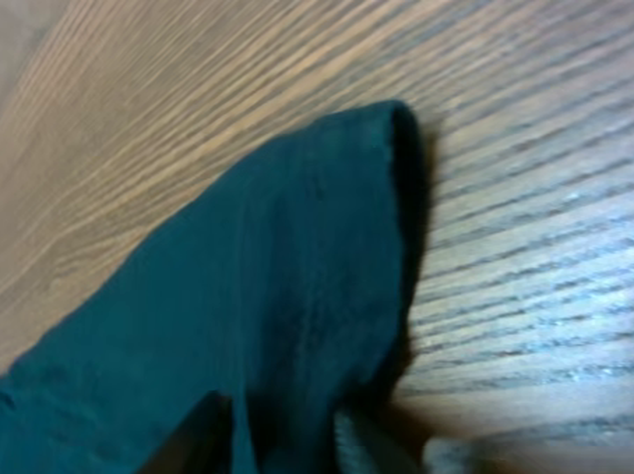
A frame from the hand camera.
What is the depth gap between the gripper fingertips and the cloth seen at <249, 307>, along the approach direction only? Answer in a sentence.
The cloth seen at <249, 307> lies ahead of the gripper tips, along the gripper axis, by 2.5 centimetres.

quick one: wrist camera frame, up or down for the fingers to point at the cloth seen at <249, 307>
Answer in a sentence.
To face the cloth seen at <249, 307> head-on, the arm should shift in its camera frame up.

Find the left/right offset of the cloth seen at <249, 307> relative to the tips of the gripper. Answer in a sentence.
The left-right offset of the cloth seen at <249, 307> with respect to the end effector is 0.7 centimetres left.

